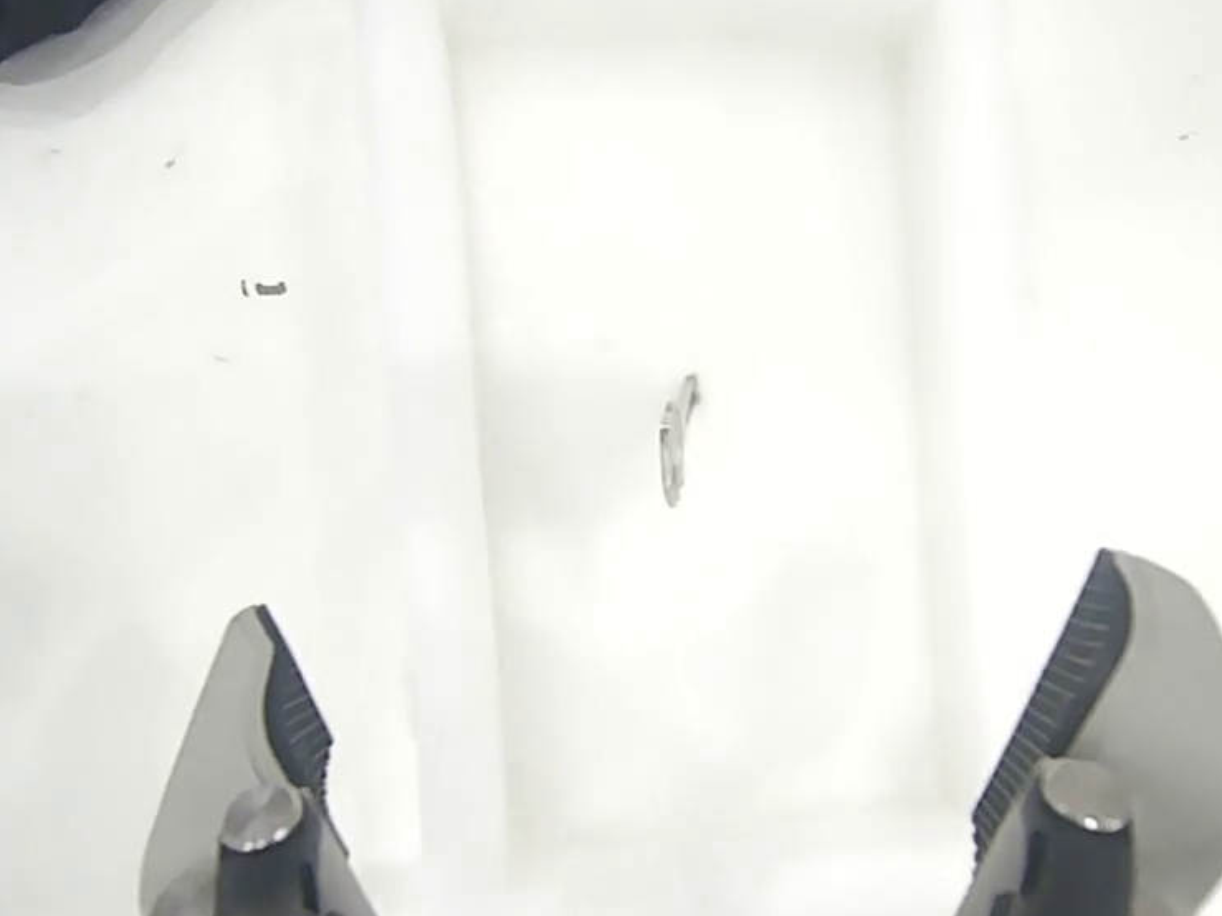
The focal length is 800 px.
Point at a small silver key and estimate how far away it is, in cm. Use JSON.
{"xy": [678, 445], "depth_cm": 21.6}
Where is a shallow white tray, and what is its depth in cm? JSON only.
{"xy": [392, 229], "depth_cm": 21.3}
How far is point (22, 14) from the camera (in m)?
0.193
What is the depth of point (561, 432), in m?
0.214
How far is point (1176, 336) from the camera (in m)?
0.239
